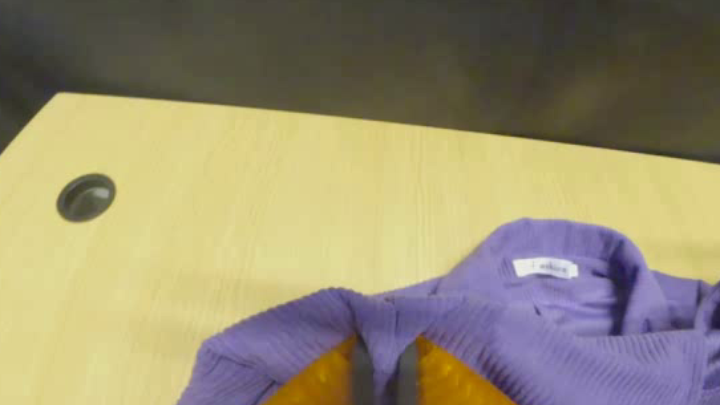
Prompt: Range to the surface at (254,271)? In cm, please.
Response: 29.8 cm

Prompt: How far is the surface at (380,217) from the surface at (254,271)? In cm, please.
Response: 11.1 cm

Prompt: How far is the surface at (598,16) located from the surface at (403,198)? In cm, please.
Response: 24.9 cm

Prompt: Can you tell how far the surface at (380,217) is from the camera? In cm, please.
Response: 34.1 cm

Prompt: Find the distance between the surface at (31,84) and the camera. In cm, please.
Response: 48.3 cm

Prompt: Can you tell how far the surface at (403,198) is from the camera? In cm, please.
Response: 35.6 cm

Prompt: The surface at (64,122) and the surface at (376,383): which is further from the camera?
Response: The surface at (64,122)

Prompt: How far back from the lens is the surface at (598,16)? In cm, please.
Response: 28.7 cm

